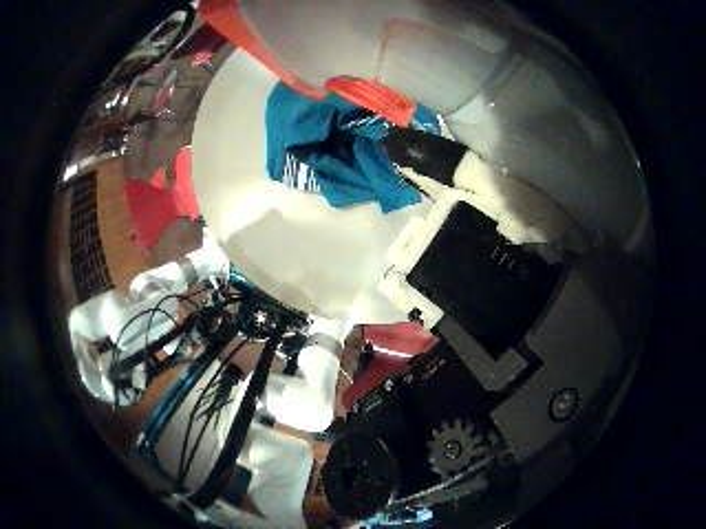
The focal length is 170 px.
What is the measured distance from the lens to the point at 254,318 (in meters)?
0.745

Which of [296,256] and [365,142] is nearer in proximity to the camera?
[365,142]

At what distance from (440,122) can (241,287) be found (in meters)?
0.756

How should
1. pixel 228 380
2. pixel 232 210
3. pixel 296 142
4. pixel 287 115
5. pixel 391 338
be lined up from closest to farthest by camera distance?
1. pixel 296 142
2. pixel 287 115
3. pixel 232 210
4. pixel 391 338
5. pixel 228 380

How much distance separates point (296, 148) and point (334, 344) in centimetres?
39.7

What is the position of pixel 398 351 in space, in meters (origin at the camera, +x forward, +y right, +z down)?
(1.031, 0.334, 0.619)

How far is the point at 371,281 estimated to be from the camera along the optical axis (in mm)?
369

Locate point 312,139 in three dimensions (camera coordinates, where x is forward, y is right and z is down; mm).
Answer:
(181, -48, -156)

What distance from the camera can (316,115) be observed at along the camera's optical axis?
0.172 meters

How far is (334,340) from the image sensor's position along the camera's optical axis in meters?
0.385

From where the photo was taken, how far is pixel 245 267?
16.56 inches

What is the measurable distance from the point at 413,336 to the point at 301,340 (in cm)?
69.8

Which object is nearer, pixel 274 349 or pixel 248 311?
pixel 274 349

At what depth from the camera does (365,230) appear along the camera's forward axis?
1.089 feet

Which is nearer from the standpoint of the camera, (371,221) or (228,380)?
(371,221)

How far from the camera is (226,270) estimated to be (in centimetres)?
50.5

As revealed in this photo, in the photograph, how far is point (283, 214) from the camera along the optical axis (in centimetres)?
35.0

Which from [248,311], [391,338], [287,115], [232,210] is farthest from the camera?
[391,338]

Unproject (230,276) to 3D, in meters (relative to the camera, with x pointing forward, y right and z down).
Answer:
(0.533, -0.439, 0.056)

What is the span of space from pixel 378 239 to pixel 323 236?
117 mm

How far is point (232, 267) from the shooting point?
0.514 meters

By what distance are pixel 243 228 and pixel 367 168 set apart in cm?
33.7

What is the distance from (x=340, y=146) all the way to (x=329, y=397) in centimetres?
47.1
